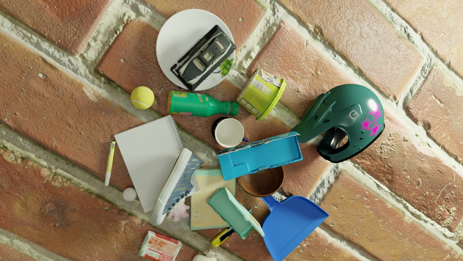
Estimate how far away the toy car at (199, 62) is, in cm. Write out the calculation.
Edge pixels: (180, 81), (227, 35)
Actual span ≈ 18.3 cm
Span in pixels = sqrt((227 - 180)^2 + (81 - 35)^2) = 66 px
Focal length ≈ 330 px
Distance = focal length * actual span / span in pixels = 330 * 18.3 / 66 = 91.5 cm
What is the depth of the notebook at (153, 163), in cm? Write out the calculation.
Edge pixels: (121, 132), (152, 209)
Actual span ≈ 24.6 cm
Span in pixels = sqrt((152 - 121)^2 + (209 - 132)^2) = 83 px
Distance = focal length * actual span / span in pixels = 330 * 24.6 / 83 = 97.8 cm
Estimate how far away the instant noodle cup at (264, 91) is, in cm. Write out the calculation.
Edge pixels: (284, 79), (256, 119)
Actual span ≈ 14.6 cm
Span in pixels = sqrt((284 - 256)^2 + (119 - 79)^2) = 49 px
Distance = focal length * actual span / span in pixels = 330 * 14.6 / 49 = 98.3 cm
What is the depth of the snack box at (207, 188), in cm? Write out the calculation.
Edge pixels: (212, 167), (212, 228)
Actual span ≈ 19.2 cm
Span in pixels = 228 - 167 = 61 px
Distance = focal length * actual span / span in pixels = 330 * 19.2 / 61 = 103.9 cm
